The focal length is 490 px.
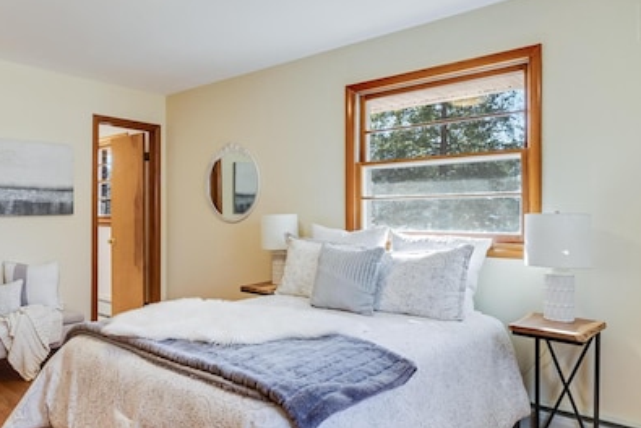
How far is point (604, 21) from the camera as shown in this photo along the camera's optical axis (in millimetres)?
2826

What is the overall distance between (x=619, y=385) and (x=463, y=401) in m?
1.10

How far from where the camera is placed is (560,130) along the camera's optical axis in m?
2.93

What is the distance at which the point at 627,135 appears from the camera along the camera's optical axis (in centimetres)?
276

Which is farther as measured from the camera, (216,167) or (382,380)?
(216,167)

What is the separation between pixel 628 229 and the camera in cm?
275

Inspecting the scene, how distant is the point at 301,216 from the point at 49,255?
2.22 m

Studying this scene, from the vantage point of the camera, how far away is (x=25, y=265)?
12.1 ft

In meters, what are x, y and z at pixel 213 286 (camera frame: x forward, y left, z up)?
(4.56, 1.03, -0.68)

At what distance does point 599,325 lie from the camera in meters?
2.65

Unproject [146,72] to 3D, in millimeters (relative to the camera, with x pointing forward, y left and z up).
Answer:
(4146, 1522, 1237)

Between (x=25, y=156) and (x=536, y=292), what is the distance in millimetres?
3850

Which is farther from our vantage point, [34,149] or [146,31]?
[34,149]

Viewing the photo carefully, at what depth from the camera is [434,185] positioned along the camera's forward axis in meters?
3.42

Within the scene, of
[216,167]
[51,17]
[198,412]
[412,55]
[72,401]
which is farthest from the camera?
[216,167]

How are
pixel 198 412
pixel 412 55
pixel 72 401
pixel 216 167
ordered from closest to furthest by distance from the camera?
pixel 198 412 < pixel 72 401 < pixel 412 55 < pixel 216 167

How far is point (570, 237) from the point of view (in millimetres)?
2549

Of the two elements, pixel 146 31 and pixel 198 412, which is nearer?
pixel 198 412

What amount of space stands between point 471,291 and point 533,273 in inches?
14.7

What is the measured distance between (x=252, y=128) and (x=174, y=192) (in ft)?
4.03

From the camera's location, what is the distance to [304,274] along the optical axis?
3.22m

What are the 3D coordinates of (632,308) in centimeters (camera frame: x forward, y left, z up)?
(274, -154, -48)

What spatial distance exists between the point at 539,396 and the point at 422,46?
7.35 ft
